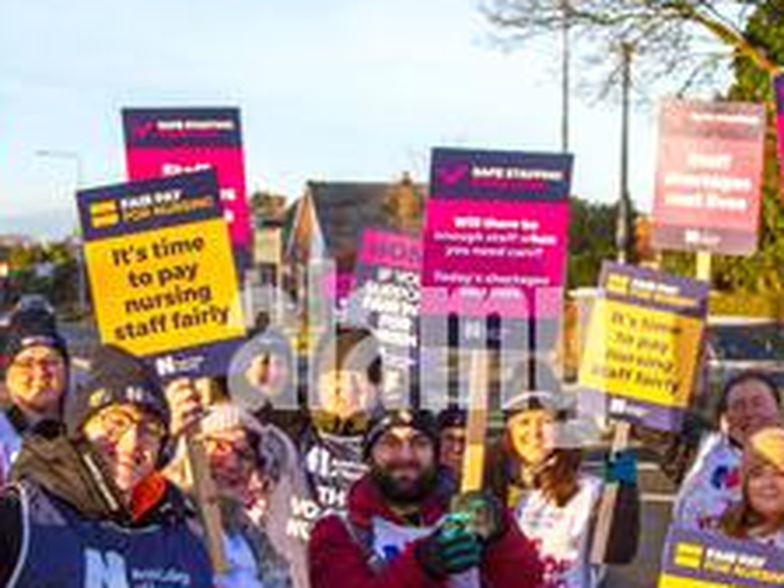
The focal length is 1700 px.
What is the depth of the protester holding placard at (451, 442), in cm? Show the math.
Opposite edges: (456, 405), (456, 489)
Actual size ~ 26.6 cm
Size in pixels = 489 - 405 = 84 px
Distance = focal length * actual size / size in pixels = 1700 * 26.6 / 84 = 538.3 cm
